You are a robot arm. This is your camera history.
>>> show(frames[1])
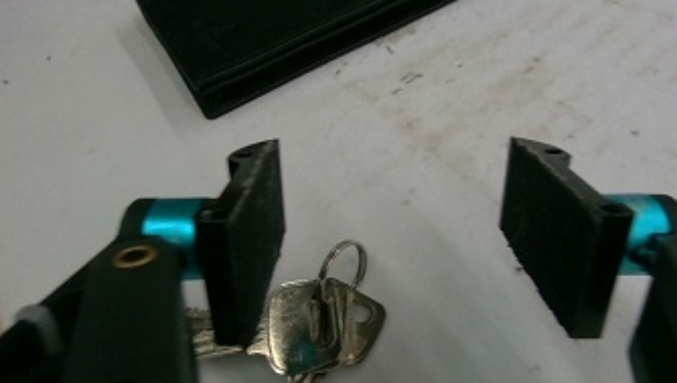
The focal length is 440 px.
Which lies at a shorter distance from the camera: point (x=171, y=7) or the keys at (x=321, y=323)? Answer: The keys at (x=321, y=323).
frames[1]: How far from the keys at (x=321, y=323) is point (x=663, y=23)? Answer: 188 millimetres.
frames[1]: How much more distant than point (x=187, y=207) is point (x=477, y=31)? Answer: 105 millimetres.
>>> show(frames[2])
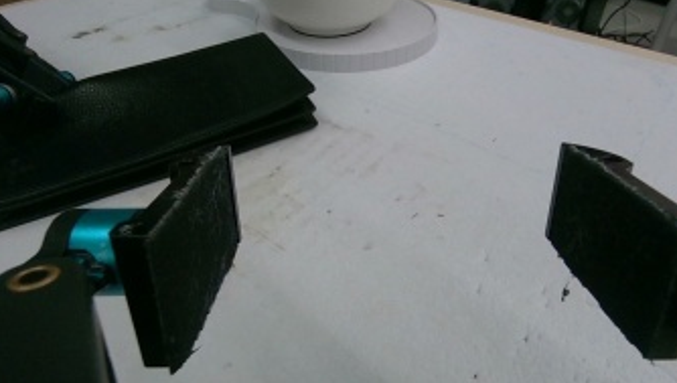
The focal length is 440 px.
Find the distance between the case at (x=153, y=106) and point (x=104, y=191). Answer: 67 millimetres.
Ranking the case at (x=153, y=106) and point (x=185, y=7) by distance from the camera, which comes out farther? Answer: Point (x=185, y=7).
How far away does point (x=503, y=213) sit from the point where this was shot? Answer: 227 millimetres.
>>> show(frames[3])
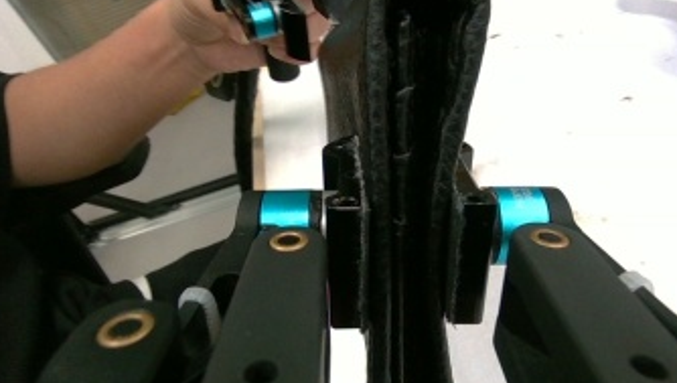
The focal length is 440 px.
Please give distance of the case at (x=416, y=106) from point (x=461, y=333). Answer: 146 millimetres.
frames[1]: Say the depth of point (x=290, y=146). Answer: 165 millimetres.
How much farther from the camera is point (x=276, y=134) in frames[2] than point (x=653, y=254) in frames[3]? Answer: 85 millimetres.
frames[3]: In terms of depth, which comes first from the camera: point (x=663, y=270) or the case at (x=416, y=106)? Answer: The case at (x=416, y=106).
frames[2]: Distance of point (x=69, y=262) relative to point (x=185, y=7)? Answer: 470 millimetres.
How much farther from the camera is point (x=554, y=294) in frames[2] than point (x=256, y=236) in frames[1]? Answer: 99 millimetres.
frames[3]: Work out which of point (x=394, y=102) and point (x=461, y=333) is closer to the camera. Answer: Point (x=394, y=102).
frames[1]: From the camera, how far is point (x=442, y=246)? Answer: 129 millimetres.
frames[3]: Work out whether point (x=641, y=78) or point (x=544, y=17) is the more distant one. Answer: Point (x=544, y=17).
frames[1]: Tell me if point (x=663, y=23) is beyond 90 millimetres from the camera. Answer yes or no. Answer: Yes.
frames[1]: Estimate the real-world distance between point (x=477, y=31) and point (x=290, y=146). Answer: 98 millimetres.
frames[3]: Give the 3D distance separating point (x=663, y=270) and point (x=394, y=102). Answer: 182 millimetres.
